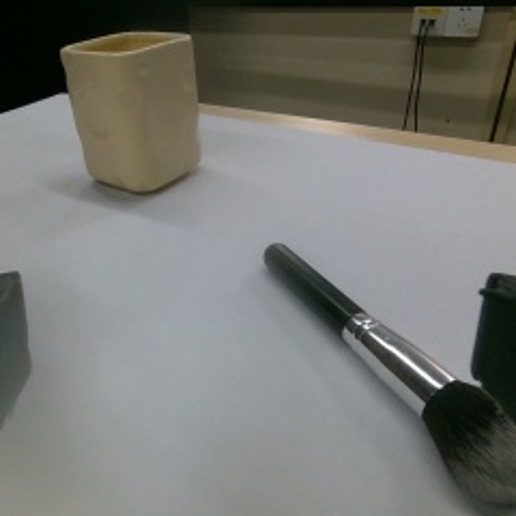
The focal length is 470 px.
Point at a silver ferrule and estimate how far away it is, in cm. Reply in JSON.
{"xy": [416, 377], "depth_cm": 18.2}
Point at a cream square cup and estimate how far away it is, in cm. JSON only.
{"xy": [130, 69], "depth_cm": 31.8}
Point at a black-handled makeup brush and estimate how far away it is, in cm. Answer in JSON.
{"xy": [497, 465], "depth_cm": 14.7}
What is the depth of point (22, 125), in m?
0.571
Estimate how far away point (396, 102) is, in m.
1.419
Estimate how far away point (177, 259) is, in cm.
29.4
